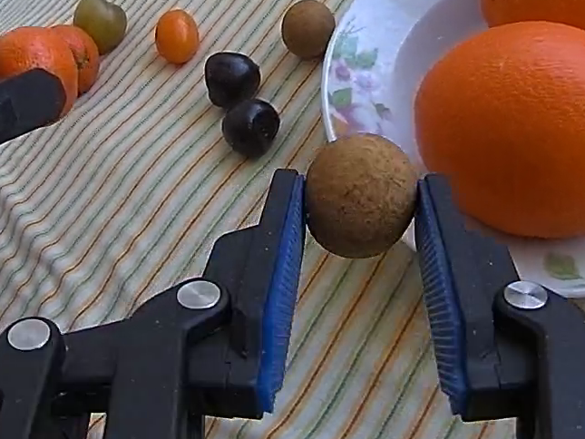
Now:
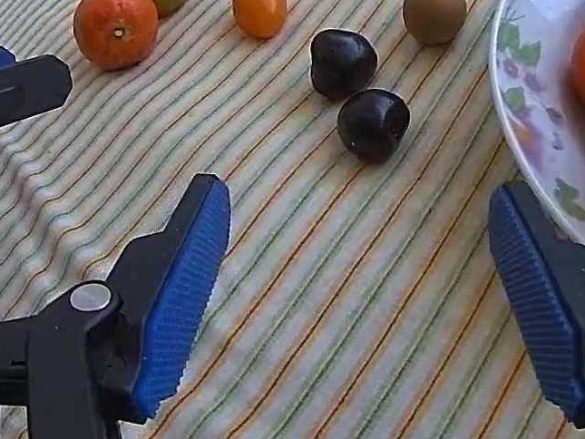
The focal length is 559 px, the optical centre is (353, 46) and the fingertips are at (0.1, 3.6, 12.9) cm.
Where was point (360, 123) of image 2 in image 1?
[235, 128]
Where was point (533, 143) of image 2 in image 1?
[352, 135]
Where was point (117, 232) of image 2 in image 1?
[85, 241]
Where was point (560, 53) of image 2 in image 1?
[404, 56]
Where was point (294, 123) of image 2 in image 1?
[195, 131]
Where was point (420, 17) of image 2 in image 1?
[295, 36]
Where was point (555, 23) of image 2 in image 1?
[400, 30]
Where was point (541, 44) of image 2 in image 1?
[379, 50]
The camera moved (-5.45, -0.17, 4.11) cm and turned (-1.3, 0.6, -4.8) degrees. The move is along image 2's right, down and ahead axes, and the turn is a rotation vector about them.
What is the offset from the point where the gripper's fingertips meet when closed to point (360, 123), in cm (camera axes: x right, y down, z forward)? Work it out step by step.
In image 1: (235, 128)
Lens distortion: small
Without the rotation = (235, 128) rotated by (1.3, -0.6, 4.8) degrees = (223, 105)
Disparity in x = 223 - 360 = -137 px
Pixels from centre = 223 - 353 = -130 px
Depth = (focal length · move right - pixels from centre · move ahead) / disparity = (559 · (-5.45) - (-130) · 4.11) / (-137) = (-3046.55 - (-534.3)) / (-137) = -2512.25 / (-137) = 18.3 cm
Right of the camera = (x - centre x) · depth / focal length = (360 - 353) · 18.3 / 559 = 0.2 cm
Down from the camera = (y - centre y) · depth / focal length = (123 - 46) · 18.3 / 559 = 2.5 cm
From the fingertips = (right, down, depth) - fingertips = (0.2, 2.5, 18.3) - (0.1, 3.6, 12.9) = (0.1, -1.1, 5.4) cm
Is that point where the fingertips would close? no
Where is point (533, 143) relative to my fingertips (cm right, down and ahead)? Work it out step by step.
In image 1: (352, 135)
Lens distortion: small
Without the rotation = (352, 135) rotated by (1.3, -0.6, 4.8) degrees = (339, 121)
Disparity in x = 339 - 533 = -194 px
Pixels from centre = 339 - 353 = -14 px
Depth = (focal length · move right - pixels from centre · move ahead) / disparity = (559 · (-5.45) - (-14) · 4.11) / (-194) = (-3046.55 - (-57.54)) / (-194) = -2989.01 / (-194) = 15.4 cm
Right of the camera ≈ 5.2 cm
Down from the camera ≈ 2.8 cm
From the fingertips = (right, down, depth) - fingertips = (5.2, 2.8, 15.4) - (0.1, 3.6, 12.9) = (5.1, -0.8, 2.5) cm
Is that point where the fingertips would close? no
